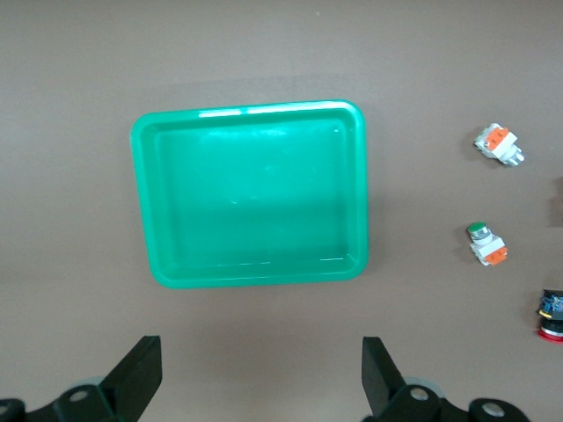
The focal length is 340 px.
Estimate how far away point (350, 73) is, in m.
0.487
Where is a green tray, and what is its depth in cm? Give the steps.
Location: (252, 191)
Endpoints: (141, 203), (366, 187)
Size in the image = √((366 − 141)² + (203 − 187)²) = 226 px
Physical size ≈ 32.9 cm
Distance = focal length × physical size ÷ size in the image = 340 × 32.9 ÷ 226 = 49.5 cm
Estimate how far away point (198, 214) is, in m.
0.530
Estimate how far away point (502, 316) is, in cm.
55.4
